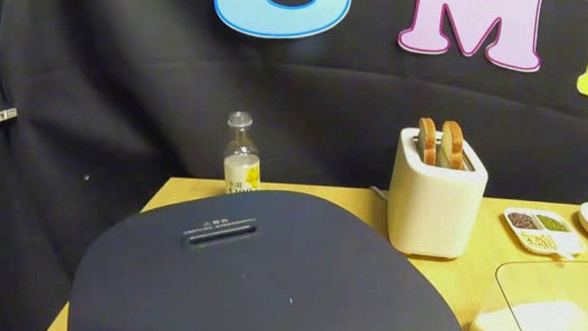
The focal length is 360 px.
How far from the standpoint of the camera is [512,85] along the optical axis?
2.255ft

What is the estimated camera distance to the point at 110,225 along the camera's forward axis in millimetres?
839

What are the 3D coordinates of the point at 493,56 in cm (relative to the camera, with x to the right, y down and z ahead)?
(42.5, -29.0, 66.5)

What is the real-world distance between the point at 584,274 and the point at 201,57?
2.625 ft

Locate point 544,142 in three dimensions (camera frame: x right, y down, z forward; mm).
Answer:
(621, -90, 735)

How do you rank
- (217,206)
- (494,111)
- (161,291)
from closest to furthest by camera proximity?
1. (161,291)
2. (217,206)
3. (494,111)

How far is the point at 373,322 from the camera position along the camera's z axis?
16.2 cm

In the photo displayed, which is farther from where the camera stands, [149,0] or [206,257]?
[149,0]

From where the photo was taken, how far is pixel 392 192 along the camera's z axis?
0.574 metres

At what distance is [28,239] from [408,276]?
0.884 metres

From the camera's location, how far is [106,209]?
0.822 meters

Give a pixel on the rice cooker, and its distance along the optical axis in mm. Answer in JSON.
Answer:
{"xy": [262, 310], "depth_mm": 174}

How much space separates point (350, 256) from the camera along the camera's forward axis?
214mm

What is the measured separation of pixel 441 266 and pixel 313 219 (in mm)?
340

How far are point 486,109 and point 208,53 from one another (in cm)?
61.3

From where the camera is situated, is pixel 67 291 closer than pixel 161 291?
No

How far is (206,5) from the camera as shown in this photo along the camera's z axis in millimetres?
645

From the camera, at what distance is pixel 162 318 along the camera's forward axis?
0.166 m
